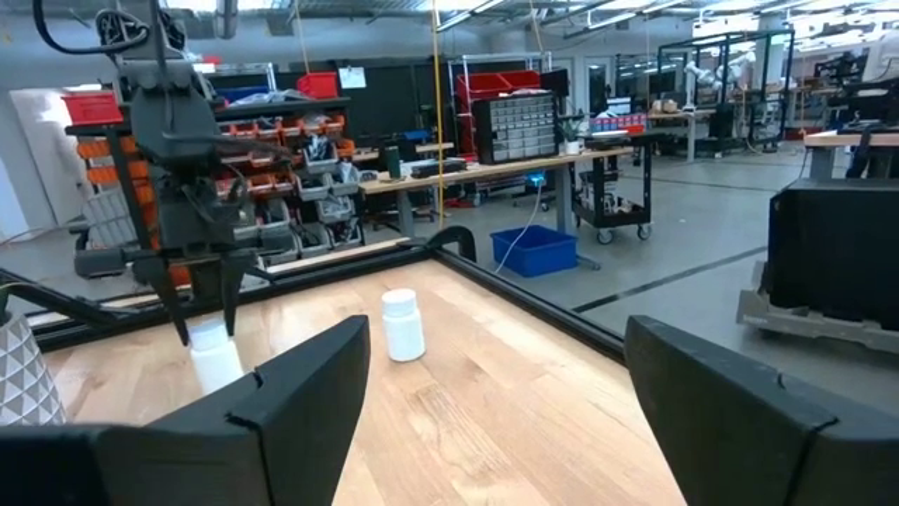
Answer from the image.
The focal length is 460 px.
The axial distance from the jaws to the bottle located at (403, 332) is 12.6 inches.
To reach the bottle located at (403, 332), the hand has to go left.
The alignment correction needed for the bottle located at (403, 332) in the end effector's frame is 2.4 inches left and 7.3 inches down.
